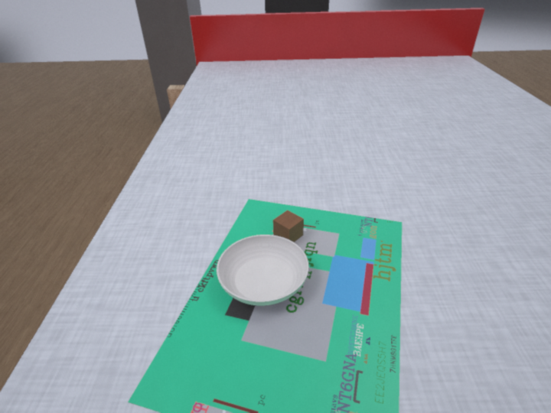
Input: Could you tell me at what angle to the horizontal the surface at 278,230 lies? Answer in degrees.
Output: 90 deg.
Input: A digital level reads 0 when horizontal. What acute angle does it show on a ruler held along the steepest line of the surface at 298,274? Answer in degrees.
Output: 40 deg.
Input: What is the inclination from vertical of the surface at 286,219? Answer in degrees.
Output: 90 deg.
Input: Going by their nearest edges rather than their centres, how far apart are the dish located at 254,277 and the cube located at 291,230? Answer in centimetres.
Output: 1.4 cm.
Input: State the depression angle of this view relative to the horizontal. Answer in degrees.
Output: 37 deg.
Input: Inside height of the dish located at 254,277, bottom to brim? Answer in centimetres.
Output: 2.3 cm.
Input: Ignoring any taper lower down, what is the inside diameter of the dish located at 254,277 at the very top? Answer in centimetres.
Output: 10.9 cm.
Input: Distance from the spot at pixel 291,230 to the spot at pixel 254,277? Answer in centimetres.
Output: 8.3 cm.
